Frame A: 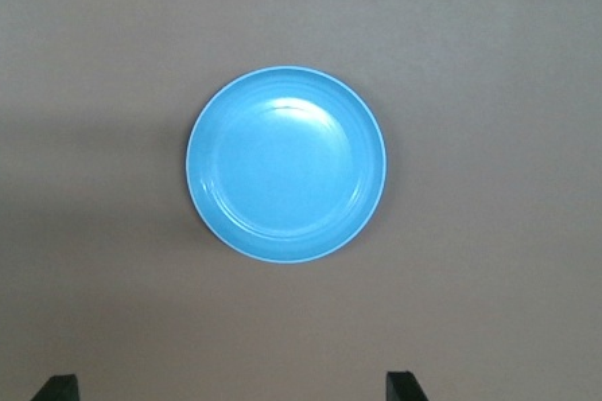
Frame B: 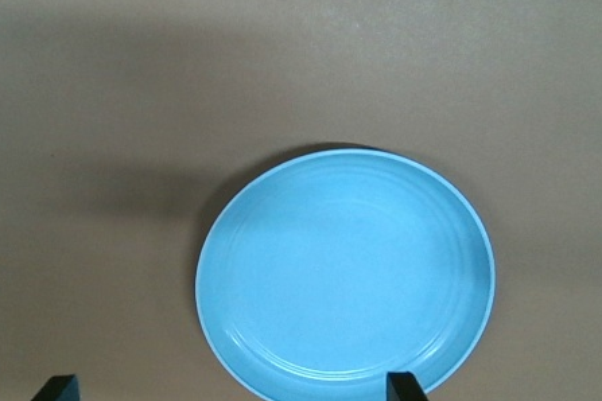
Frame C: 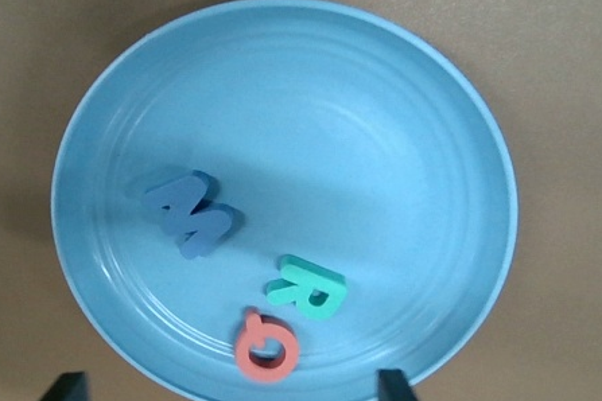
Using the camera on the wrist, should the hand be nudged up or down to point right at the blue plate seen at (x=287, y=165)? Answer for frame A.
Up, in the image.
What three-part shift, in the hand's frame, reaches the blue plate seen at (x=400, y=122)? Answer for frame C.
67 mm right, 81 mm up and 64 mm forward, gripper frame.
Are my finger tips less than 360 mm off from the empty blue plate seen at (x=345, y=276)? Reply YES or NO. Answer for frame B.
YES.
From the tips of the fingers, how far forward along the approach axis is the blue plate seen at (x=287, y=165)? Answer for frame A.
374 mm along the approach axis.
